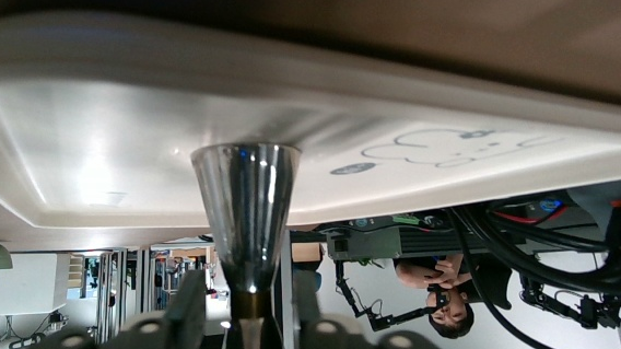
Looking at this photo, what's the depth of the jigger at (245, 201) (m)? No need to be exact. Use a full sentence.
Answer:
In this image, the depth of the jigger at (245, 201) is roughly 0.13 m.
Relative to the hand, does the tray at (85, 136) fall on the left or right? Use a full sentence.
Answer:
For alignment with the tray at (85, 136), the direction of travel is left.
tell me up or down in the wrist image to point at the jigger at (245, 201)
Use a full sentence.
Answer:
Seen from the hand camera, aiming at the jigger at (245, 201) calls for a shift up.
Do the fingers need to come up or go down in the wrist cam's view to aim at the tray at (85, 136)? Use a full sentence.
Answer:
To point straight at the tray at (85, 136), the robot's hand shifts in its camera picture up.
